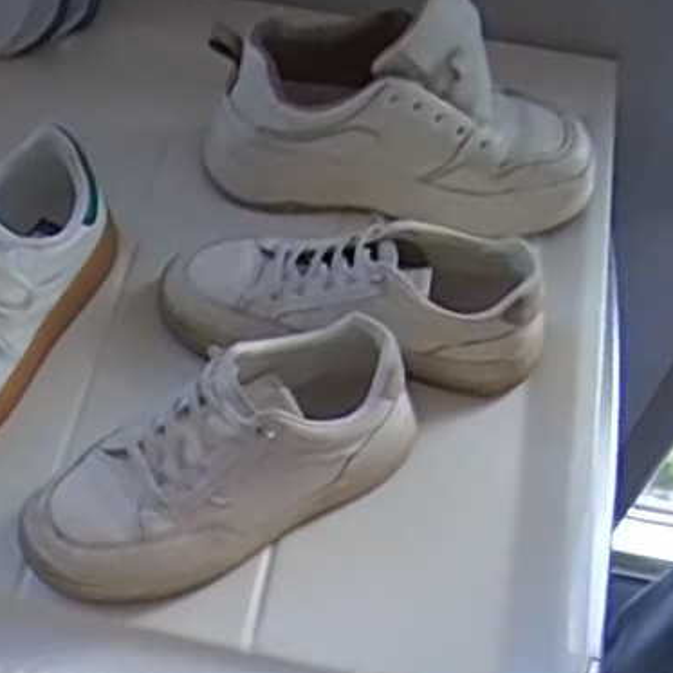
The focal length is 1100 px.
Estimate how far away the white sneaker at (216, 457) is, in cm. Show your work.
Opposite edges: (28, 563), (400, 350)
Actual size parallel to the image plane ~ 23.4 cm
Size in the image = sqrt((400 - 28)**2 + (563 - 350)**2) = 429 px
Distance from the camera = focal length * actual size / size in the image = 1100 * 23.4 / 429 = 60.0 cm
